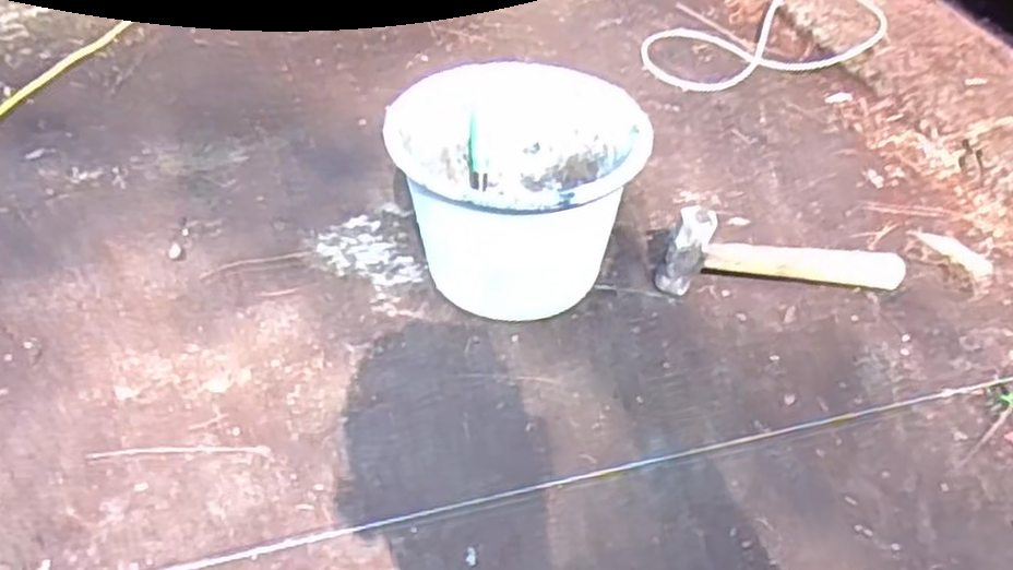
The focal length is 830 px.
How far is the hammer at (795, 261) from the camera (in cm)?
93.7
